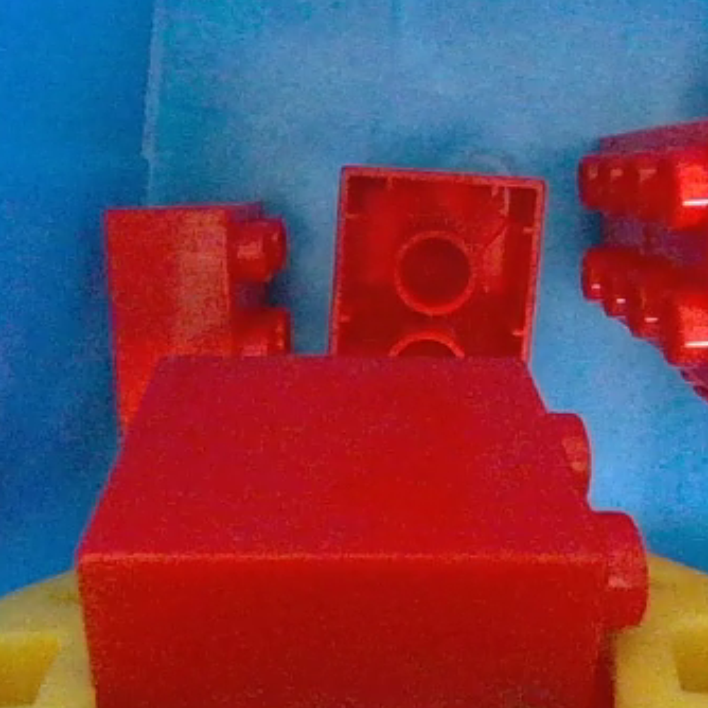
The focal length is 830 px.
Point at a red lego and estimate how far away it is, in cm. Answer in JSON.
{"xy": [352, 569], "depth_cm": 5.7}
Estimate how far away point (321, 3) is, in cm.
14.9
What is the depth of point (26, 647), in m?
0.07
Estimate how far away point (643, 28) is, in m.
0.14
